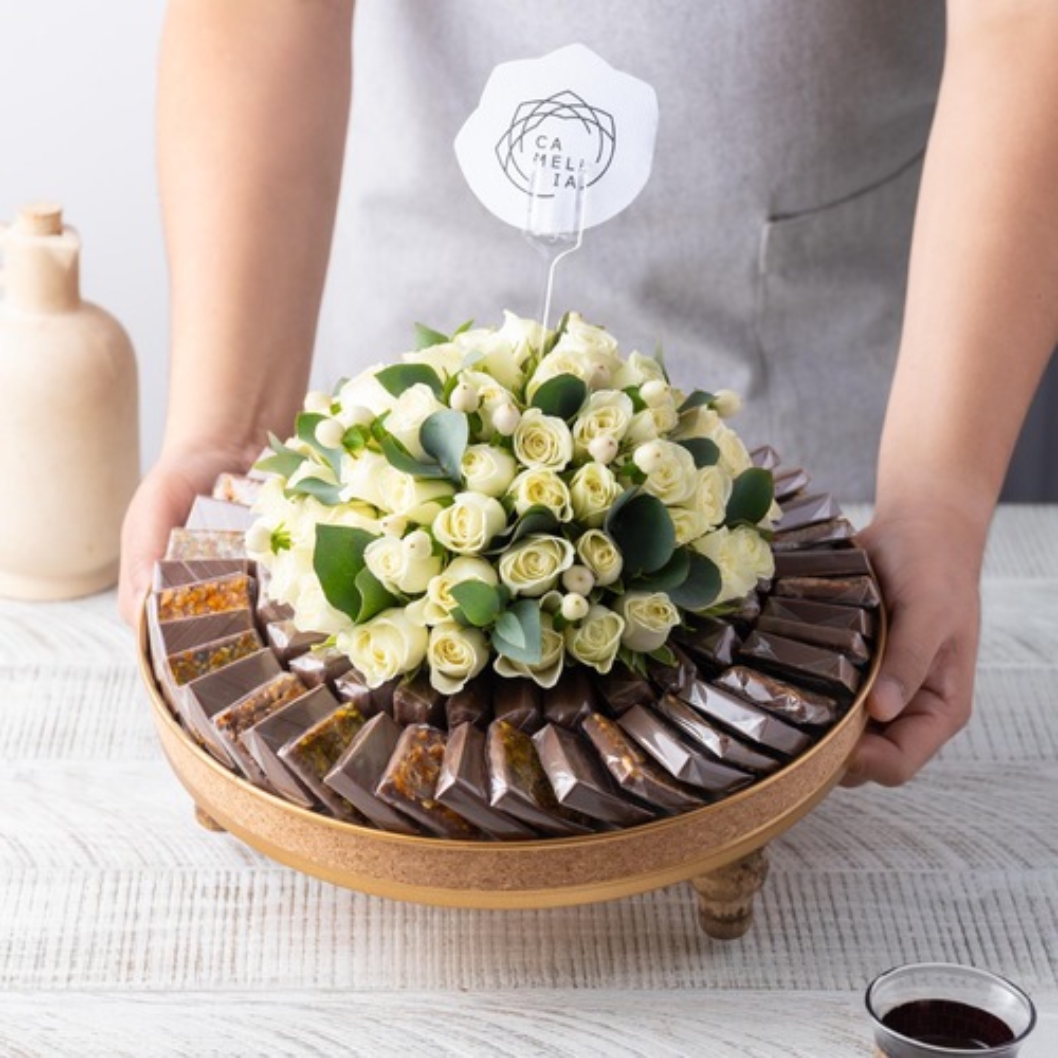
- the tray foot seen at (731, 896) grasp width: 3cm
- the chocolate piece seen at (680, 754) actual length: 7cm
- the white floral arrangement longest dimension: 26cm
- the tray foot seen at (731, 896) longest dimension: 5cm
